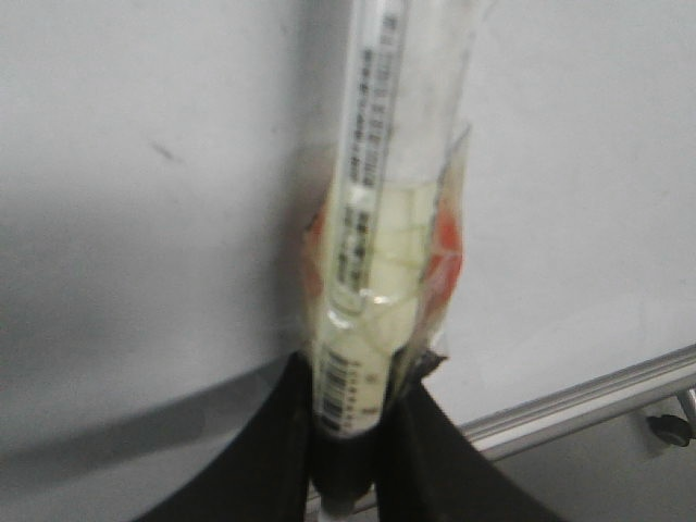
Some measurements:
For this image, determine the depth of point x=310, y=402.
9.0 cm
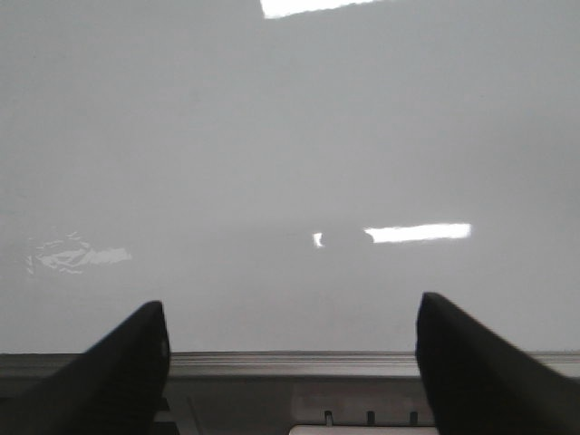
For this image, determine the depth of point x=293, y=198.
33.6 cm
